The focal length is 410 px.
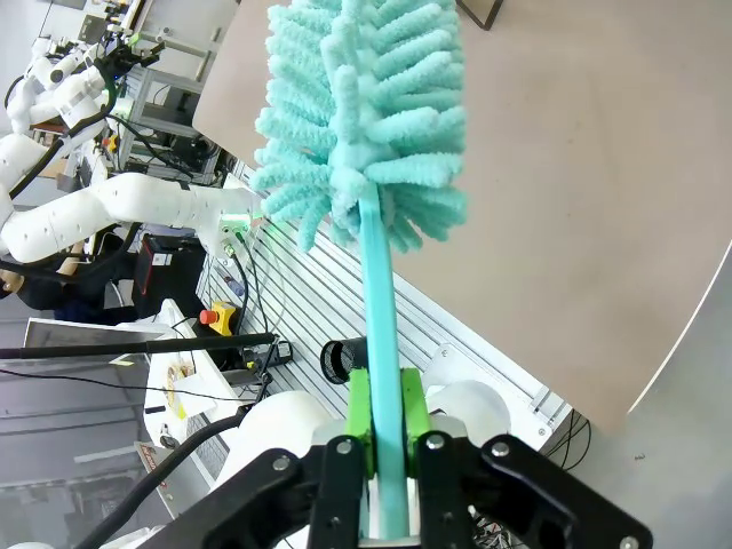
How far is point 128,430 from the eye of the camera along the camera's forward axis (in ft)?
10.453

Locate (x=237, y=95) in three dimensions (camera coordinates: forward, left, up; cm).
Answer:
(88.9, 31.1, 45.6)

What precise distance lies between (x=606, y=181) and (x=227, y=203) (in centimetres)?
88.2

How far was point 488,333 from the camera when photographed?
497 mm

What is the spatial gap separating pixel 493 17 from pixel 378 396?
1.851 feet

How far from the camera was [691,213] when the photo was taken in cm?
33.4

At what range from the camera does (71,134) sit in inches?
31.78

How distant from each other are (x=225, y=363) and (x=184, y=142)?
5.920ft

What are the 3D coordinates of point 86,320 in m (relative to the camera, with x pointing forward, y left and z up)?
(2.477, 2.014, -0.262)

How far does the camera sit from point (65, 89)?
0.774 meters

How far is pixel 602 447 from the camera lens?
3.945ft

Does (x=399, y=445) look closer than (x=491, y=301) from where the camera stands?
Yes

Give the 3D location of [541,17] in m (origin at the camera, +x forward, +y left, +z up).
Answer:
(0.430, -0.233, 0.354)

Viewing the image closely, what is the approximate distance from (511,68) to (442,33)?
0.418m

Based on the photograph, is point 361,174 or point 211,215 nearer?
point 361,174

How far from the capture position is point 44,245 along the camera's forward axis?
2.208ft

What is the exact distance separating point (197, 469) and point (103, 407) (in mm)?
2986

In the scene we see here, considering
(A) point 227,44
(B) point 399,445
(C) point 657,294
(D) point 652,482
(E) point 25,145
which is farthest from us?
(D) point 652,482

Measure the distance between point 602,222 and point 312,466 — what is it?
42.4cm

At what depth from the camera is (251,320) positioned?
1062 millimetres

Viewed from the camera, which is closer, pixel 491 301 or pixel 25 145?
pixel 491 301

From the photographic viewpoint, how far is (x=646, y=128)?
36.1 cm

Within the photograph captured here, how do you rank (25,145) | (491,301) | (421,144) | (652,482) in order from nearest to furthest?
(421,144), (491,301), (25,145), (652,482)
